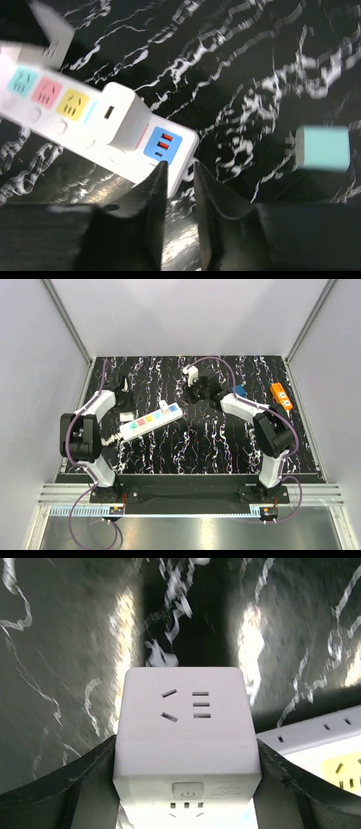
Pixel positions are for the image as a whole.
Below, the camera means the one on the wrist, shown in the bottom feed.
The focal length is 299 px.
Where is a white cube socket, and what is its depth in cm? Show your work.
Location: (188, 723)
Opposite edges: (114, 768), (260, 768)
Size in the image = 260 - 114 = 146 px
Real size: about 5.7 cm
Distance from the camera = focal length * real size / size in the image = 299 * 5.7 / 146 = 11.7 cm
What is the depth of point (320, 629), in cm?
17.3
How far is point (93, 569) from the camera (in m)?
0.158
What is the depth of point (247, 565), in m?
0.158
